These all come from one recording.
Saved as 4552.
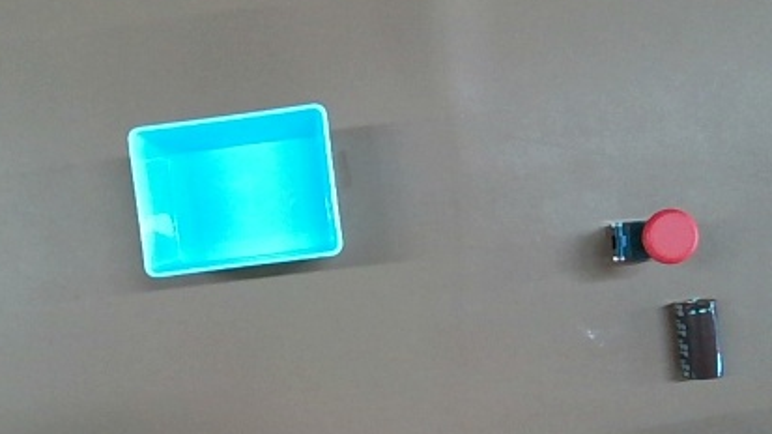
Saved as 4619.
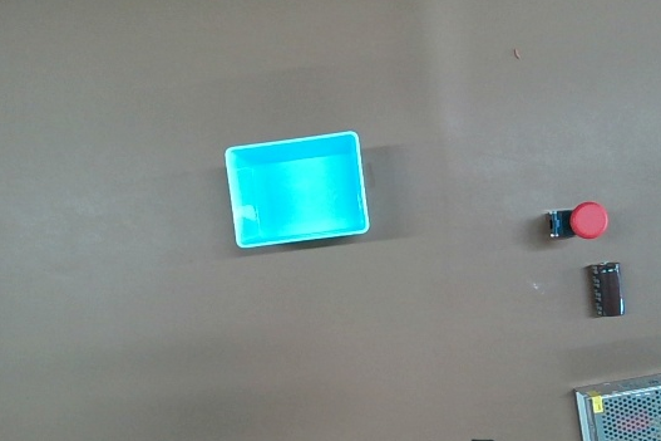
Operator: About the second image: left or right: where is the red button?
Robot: right
